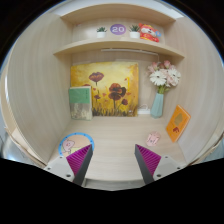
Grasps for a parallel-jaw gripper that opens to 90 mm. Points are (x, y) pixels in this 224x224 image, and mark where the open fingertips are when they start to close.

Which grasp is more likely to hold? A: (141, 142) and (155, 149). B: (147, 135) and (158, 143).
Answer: B

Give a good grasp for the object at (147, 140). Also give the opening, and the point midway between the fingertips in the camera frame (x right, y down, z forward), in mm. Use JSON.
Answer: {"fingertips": [[146, 136], [158, 142]], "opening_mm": 84, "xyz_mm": [230, 159, 442]}

